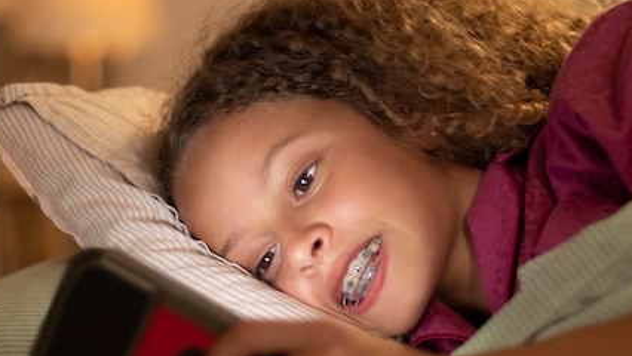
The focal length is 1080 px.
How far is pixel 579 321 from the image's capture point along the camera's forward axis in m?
0.65

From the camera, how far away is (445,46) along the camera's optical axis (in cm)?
103

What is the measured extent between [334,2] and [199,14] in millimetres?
1506

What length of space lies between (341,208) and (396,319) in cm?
10

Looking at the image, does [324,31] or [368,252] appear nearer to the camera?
[368,252]

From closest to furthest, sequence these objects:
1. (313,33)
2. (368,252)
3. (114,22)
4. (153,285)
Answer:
(153,285) < (368,252) < (313,33) < (114,22)

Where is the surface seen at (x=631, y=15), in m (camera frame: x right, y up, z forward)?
(0.25, 0.13, 0.85)

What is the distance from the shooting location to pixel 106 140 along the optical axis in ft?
3.47

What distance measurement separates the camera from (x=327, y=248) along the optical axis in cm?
87

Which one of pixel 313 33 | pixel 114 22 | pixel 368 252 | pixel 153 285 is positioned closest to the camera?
pixel 153 285

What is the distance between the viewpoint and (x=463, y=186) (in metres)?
0.98

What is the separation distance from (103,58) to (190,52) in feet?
4.50

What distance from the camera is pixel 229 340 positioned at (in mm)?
546

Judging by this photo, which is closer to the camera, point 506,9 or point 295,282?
point 295,282

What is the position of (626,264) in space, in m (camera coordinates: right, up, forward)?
(0.19, -0.05, 0.66)

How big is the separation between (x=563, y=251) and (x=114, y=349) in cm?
29

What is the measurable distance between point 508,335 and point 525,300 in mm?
25

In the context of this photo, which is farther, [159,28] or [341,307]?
[159,28]

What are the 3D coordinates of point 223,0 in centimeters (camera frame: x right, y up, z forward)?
(-21, 40, 245)

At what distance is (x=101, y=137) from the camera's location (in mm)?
1057

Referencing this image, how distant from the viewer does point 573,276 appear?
66 cm

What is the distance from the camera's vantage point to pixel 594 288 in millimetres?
659

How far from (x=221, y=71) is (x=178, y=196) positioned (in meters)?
0.13
